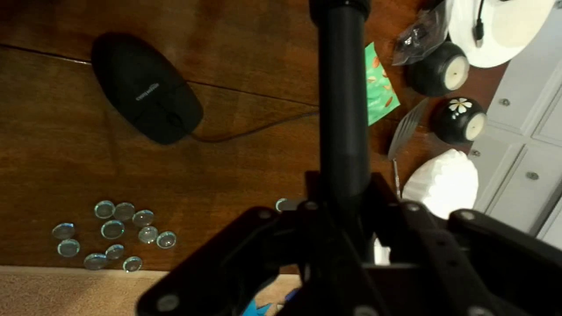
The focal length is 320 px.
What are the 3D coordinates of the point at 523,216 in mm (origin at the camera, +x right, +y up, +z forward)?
(943, -225, 1270)

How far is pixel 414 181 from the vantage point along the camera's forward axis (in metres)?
0.477

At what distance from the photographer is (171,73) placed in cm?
27.5

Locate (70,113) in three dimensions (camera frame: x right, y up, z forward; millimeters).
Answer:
(-182, 39, 276)

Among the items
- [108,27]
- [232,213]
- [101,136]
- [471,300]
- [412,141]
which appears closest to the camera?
[471,300]

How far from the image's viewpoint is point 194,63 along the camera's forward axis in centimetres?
30.3

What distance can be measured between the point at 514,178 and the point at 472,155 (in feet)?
0.687

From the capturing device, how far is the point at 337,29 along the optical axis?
0.154 m

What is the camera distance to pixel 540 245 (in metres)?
0.104

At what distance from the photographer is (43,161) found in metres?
0.280

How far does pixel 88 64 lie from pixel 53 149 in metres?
0.080

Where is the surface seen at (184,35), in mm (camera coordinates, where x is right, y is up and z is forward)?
(-89, 112, 291)

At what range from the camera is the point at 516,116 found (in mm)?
1388

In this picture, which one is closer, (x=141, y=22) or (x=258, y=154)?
(x=141, y=22)

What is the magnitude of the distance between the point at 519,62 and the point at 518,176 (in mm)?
498

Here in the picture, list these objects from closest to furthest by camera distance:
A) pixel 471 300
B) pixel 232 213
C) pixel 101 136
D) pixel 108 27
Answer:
pixel 471 300 → pixel 108 27 → pixel 101 136 → pixel 232 213

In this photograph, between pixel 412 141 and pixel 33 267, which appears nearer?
pixel 33 267

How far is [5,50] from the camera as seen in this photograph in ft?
0.793

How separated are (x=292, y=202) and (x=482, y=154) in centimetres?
138.6

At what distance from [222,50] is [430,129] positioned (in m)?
0.337

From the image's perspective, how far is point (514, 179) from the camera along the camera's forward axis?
4.388ft

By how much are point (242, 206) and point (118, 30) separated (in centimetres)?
22.3

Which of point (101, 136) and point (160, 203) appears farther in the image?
point (160, 203)
